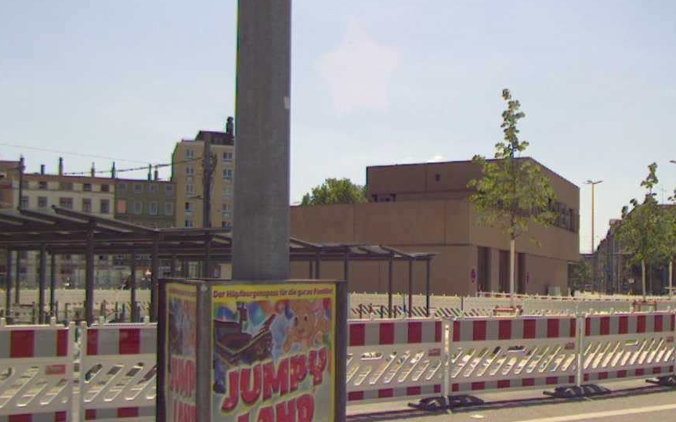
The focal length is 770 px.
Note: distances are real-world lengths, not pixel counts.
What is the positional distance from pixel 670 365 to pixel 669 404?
9.80 ft

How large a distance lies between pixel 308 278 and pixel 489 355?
12.5 metres

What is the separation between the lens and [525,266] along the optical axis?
38011mm

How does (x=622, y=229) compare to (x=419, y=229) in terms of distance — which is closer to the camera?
(x=622, y=229)

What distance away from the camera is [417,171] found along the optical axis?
134 feet

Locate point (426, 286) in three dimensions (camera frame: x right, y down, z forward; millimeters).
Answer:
(3568, 2875, 30317)

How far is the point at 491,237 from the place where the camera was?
32.9 m

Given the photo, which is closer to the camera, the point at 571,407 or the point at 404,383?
the point at 571,407

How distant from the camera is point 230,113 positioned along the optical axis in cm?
254

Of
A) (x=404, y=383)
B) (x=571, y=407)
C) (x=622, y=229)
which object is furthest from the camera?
(x=622, y=229)

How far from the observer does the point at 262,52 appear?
2.57 meters

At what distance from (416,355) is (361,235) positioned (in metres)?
17.2

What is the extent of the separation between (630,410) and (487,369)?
393 centimetres

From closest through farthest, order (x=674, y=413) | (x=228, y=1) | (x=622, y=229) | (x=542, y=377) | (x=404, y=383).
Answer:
1. (x=228, y=1)
2. (x=674, y=413)
3. (x=404, y=383)
4. (x=542, y=377)
5. (x=622, y=229)

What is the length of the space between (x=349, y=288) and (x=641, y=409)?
19927mm

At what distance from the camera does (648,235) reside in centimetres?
2537

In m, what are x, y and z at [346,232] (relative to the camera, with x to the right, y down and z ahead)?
(0.42, 0.86, 32.24)

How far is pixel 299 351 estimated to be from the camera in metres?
2.57

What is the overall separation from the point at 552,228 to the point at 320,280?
42580 mm

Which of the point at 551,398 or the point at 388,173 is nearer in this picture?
the point at 551,398

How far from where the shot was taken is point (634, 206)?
2556 centimetres

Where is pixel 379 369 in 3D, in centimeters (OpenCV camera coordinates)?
(68, 243, 1220)

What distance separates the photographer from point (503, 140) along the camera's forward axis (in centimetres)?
1834
